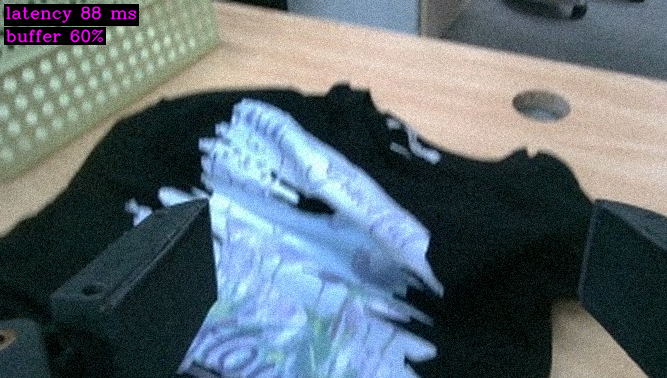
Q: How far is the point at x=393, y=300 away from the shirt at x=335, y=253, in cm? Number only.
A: 5.0
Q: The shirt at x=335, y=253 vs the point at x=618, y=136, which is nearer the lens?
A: shirt at x=335, y=253
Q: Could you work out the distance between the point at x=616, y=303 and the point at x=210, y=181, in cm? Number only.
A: 28.7
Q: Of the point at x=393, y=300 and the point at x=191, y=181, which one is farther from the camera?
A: point at x=191, y=181
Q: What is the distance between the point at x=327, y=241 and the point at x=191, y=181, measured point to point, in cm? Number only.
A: 11.6
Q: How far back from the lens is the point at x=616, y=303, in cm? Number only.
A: 8.2
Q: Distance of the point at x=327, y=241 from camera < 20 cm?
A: Nope
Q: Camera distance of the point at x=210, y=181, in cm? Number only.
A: 32.9
